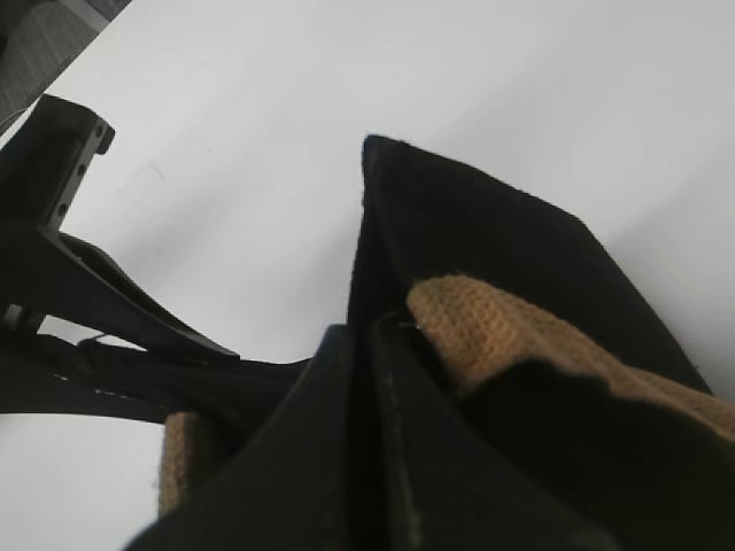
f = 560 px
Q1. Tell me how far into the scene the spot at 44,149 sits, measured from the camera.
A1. 21.0 cm

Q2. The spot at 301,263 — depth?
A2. 39.0 cm

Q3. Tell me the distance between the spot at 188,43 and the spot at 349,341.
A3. 48.7 cm

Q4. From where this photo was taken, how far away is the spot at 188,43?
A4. 51.7 cm

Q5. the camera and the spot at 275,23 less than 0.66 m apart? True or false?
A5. True

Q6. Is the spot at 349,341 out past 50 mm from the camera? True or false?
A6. True

